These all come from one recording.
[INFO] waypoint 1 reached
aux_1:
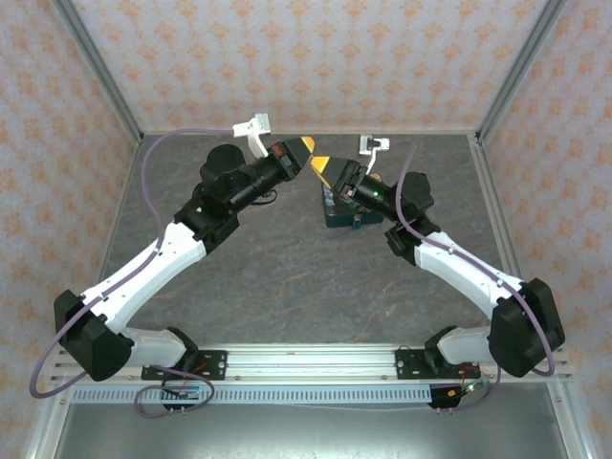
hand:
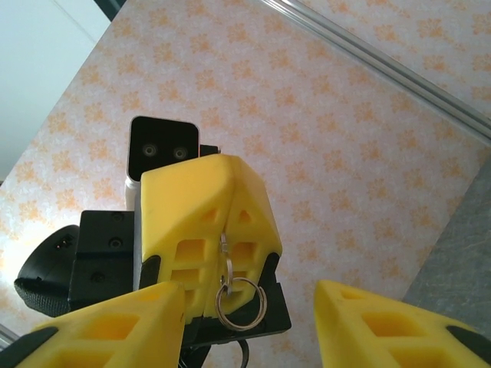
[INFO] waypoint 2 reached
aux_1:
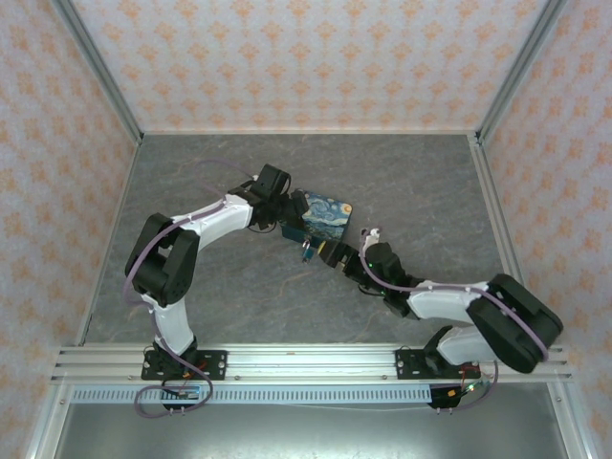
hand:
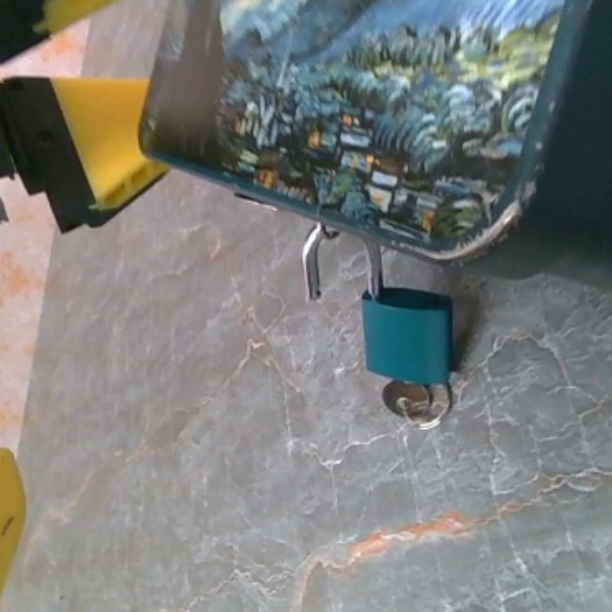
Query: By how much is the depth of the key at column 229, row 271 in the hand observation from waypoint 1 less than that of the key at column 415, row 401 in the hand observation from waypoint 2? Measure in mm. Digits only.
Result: 86
